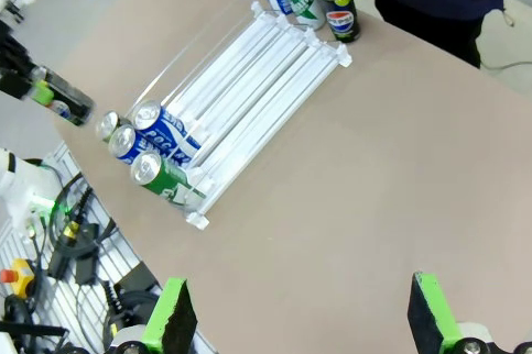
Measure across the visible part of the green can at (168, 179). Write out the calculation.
True size ~ 5.0 cm
Edge pixels: (160, 195), (177, 165)
Size in the image = sqrt((177 - 160)**2 + (195 - 165)**2) = 34 px
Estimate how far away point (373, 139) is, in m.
0.60
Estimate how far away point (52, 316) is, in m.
0.81
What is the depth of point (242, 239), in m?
0.60
